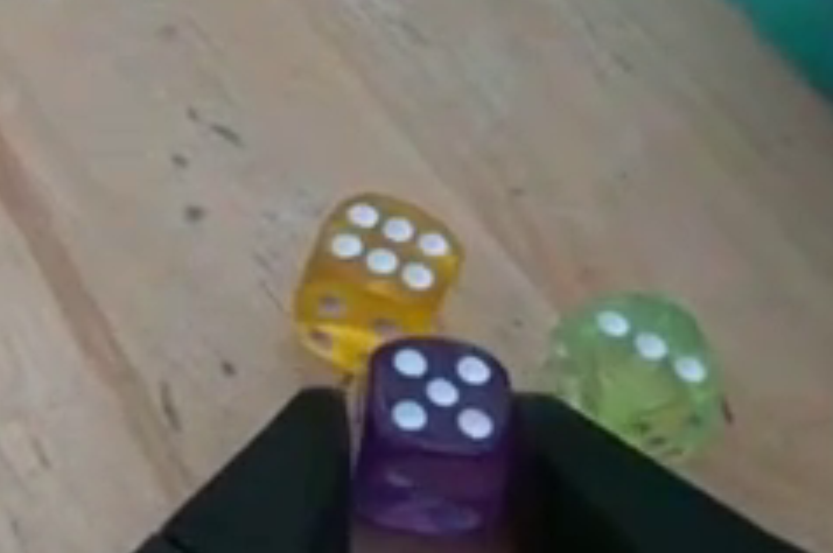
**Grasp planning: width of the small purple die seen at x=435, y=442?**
about 1.2 centimeters

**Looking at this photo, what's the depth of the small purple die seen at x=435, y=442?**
about 9.3 centimeters

